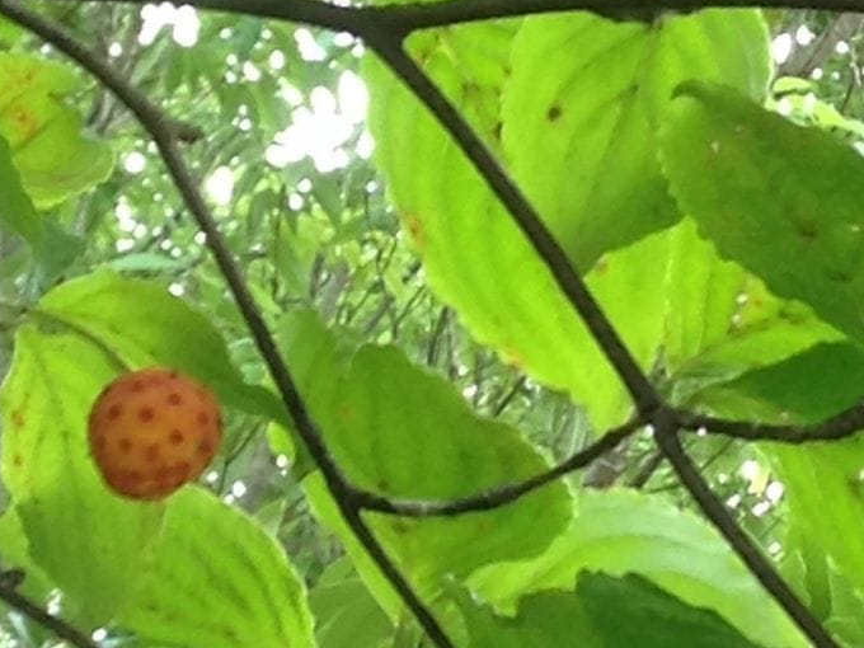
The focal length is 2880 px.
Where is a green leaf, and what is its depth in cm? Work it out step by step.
Position in the image: (511, 266)
Edges: (365, 67), (627, 405)
Apparent size = sqrt((627 - 365)**2 + (405 - 67)**2) = 428 px
Real size ~ 7.3 cm
Depth = focal length * real size / apparent size = 2880 * 7.3 / 428 = 49.1 cm
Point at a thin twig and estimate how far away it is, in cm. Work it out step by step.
Position in the image: (497, 491)
Edges: (357, 506), (637, 430)
Apparent size = sqrt((637 - 357)**2 + (506 - 430)**2) = 290 px
Real size ~ 4.4 cm
Depth = focal length * real size / apparent size = 2880 * 4.4 / 290 = 43.7 cm
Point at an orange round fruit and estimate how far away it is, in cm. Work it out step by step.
Position in the image: (153, 432)
Edges: (101, 472), (209, 390)
Apparent size = sqrt((209 - 101)**2 + (472 - 390)**2) = 136 px
Real size ~ 2.3 cm
Depth = focal length * real size / apparent size = 2880 * 2.3 / 136 = 48.7 cm
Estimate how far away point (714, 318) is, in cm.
47.2
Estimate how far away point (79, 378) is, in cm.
53.6
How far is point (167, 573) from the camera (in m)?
0.511
